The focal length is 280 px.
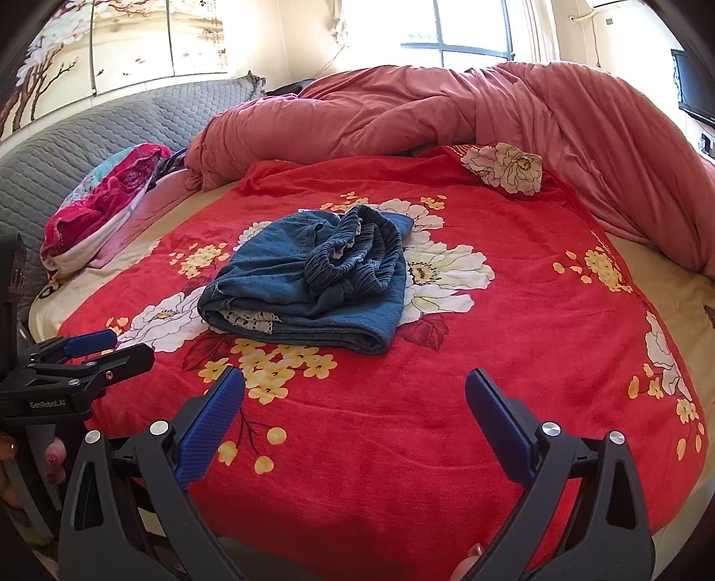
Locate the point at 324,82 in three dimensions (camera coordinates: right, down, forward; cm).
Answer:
(-9.3, -65.2, 66.1)

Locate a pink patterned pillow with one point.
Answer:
(103, 201)

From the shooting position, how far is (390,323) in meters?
0.206

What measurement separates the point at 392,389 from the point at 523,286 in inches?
6.91

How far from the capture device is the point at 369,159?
0.547m

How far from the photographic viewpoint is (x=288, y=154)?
63.2 centimetres

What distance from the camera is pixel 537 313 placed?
20.5 cm

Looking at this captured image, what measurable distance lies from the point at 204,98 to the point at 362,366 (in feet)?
5.901

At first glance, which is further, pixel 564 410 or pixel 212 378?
pixel 212 378

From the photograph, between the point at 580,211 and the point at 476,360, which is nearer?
the point at 476,360

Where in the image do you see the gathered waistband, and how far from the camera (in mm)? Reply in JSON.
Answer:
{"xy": [353, 255], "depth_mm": 230}

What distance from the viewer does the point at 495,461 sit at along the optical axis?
116 mm

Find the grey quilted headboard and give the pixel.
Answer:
(90,134)

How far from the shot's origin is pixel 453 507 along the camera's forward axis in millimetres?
101

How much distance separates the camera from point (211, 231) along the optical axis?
449 millimetres

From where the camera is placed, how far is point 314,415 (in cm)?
15.9

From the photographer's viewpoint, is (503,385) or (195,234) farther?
(195,234)

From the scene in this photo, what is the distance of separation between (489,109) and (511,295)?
1.428ft

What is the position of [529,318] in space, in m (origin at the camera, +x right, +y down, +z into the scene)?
(0.152, 0.022, 0.203)

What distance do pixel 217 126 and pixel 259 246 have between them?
71.8 cm
